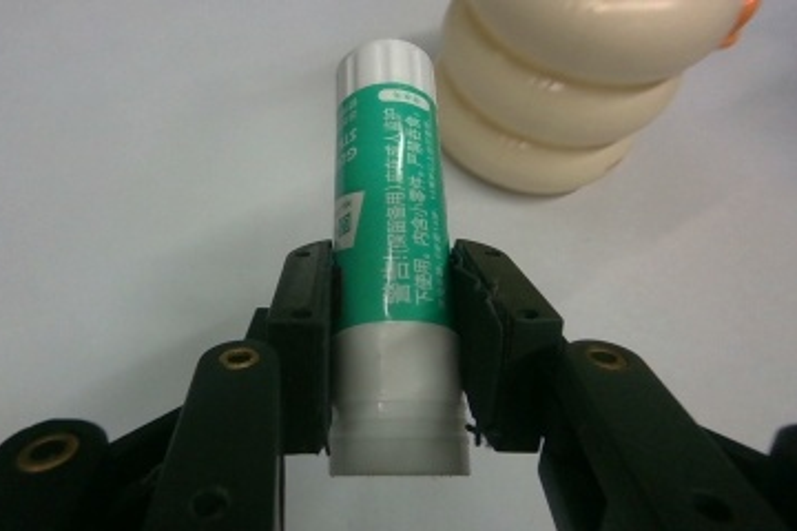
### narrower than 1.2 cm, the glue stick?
no

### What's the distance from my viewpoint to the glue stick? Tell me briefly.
I'd say 8 cm.

